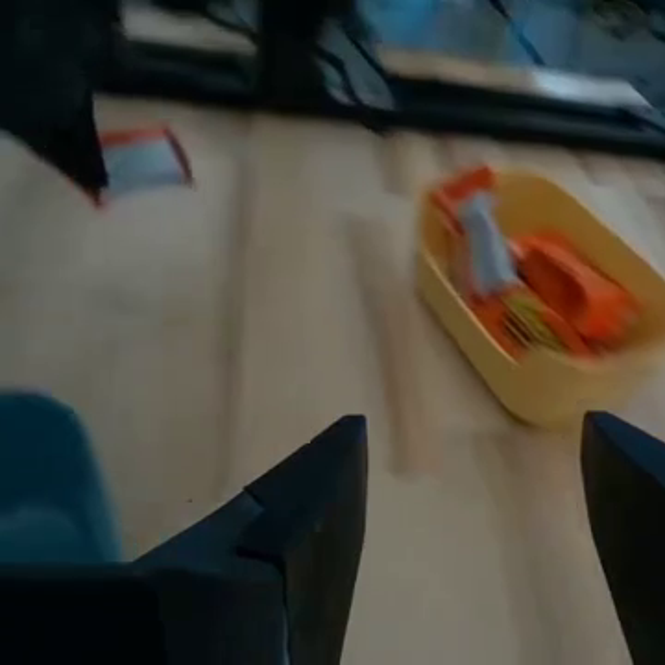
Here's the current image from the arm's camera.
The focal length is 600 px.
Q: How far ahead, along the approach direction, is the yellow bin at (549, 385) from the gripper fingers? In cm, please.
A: About 16.2 cm.
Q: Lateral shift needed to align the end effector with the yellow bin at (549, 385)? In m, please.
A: 0.057 m right, roughly.
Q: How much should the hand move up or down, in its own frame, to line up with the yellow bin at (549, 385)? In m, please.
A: Go 0.066 m down.
